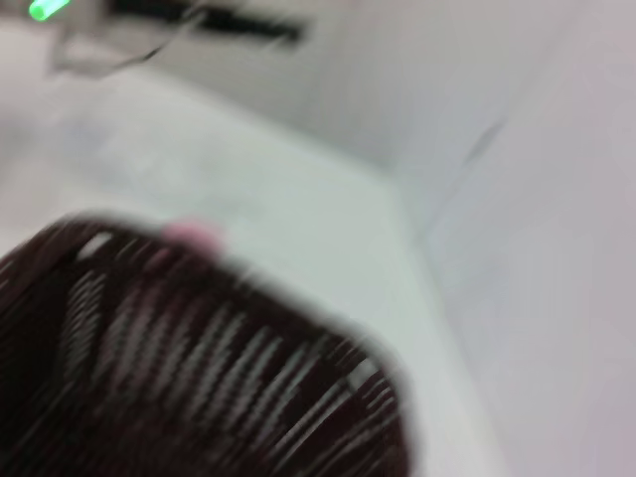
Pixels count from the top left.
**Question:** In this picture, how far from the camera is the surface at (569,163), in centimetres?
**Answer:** 50.6 cm

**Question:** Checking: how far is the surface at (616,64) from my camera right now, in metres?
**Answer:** 0.491 m

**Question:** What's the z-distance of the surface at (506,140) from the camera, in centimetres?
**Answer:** 60.7 cm

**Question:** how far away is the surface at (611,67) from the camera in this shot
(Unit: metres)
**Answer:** 0.497 m

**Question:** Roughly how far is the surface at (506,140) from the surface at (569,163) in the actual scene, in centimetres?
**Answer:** 10.9 cm

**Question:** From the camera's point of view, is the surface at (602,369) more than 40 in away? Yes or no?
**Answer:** no

